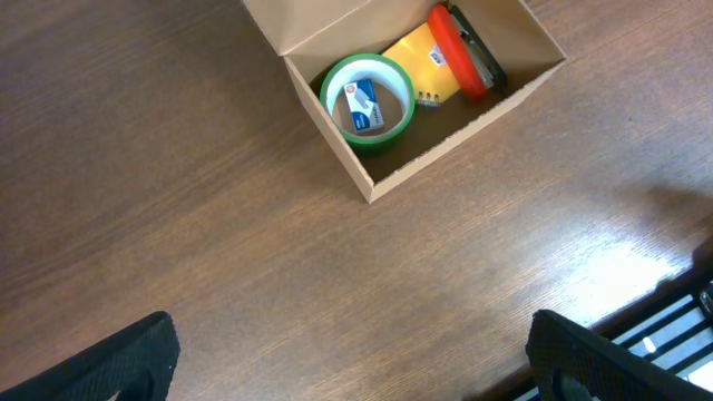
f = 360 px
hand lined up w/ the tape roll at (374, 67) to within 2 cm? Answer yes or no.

No.

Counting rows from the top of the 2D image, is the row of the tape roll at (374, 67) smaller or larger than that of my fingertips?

Smaller.

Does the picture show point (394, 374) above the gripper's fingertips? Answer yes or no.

No.

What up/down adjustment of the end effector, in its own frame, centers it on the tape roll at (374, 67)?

Up 3.4 cm.

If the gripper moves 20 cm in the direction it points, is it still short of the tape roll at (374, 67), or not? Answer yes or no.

Yes.

